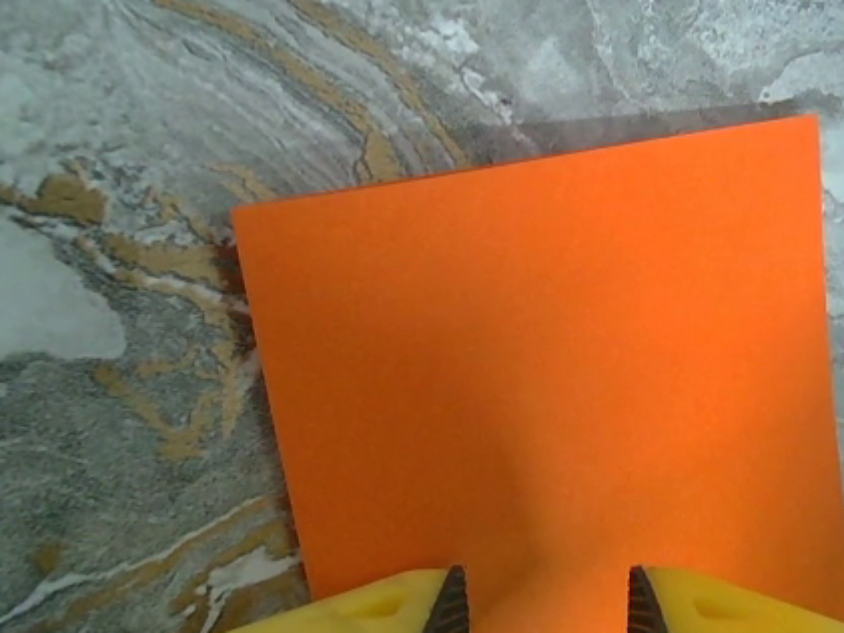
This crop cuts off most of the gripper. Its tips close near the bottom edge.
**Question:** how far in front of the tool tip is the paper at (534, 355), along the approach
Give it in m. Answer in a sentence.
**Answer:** The approach-axis offset between the TCP and the paper at (534, 355) is 0.019 m.

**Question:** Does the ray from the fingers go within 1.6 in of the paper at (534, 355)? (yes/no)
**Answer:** yes

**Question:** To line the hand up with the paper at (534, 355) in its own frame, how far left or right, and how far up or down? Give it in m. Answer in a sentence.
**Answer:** The sideways and vertical offset from the gripper's axis to the paper at (534, 355) is 0.002 m left and 0.024 m up.

